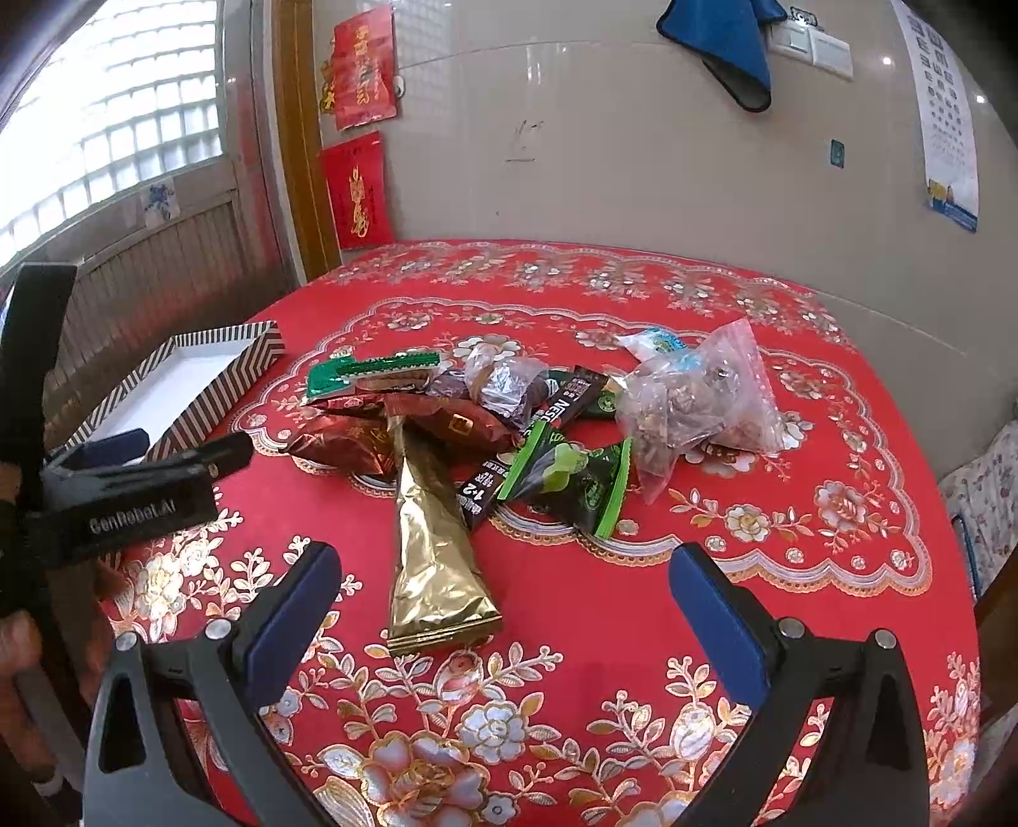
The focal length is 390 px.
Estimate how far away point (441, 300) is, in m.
0.445
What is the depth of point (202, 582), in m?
0.170
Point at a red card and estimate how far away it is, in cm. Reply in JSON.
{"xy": [355, 165], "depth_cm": 64.9}
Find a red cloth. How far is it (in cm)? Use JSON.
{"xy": [592, 713], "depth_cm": 12.6}
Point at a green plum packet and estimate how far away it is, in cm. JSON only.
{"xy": [574, 483], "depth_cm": 19.1}
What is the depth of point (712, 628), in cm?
7.8
